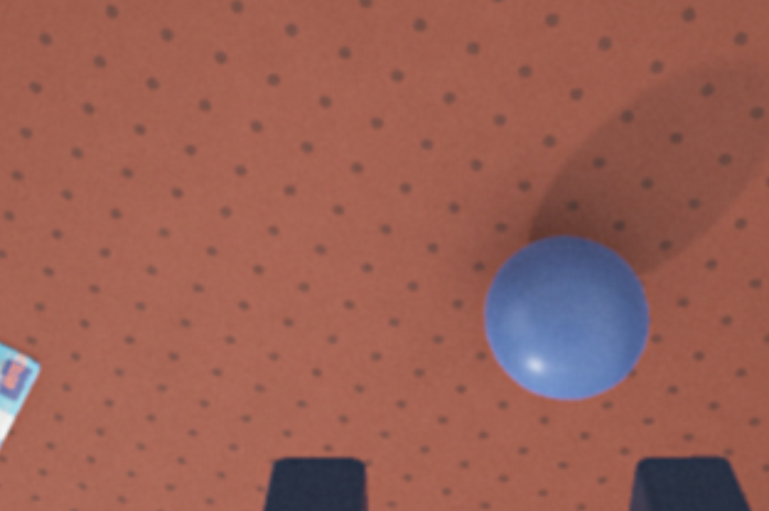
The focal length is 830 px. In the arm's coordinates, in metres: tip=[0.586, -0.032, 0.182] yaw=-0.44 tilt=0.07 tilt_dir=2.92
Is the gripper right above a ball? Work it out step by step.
Ball: pixel (566, 318)
Where the gripper would land: (491, 178)
Error right in the picture ≈ 0.016 m
Error up in the picture ≈ -0.016 m
Picture right, in the arm's axes = (cos(yaw), sin(yaw)) = (cos(-0.44), sin(-0.44)) = (0.905, -0.426)
Picture up, in the arm's axes = (-sin(yaw), cos(yaw)) = (0.426, 0.905)
Move = error right × picture right + error up × picture up = 0.016 × (0.905, -0.426) + (-0.016) × (0.426, 0.905) = (0.008, -0.021) m
Goal = tip + move = (0.586, -0.032) + (0.008, -0.021) = (0.594, -0.053) m
Length of the move = √(0.008² + (-0.021)²) = 0.022 m
Lined up (within 0.02 m)? 0.022 ≥ 0.02, so no
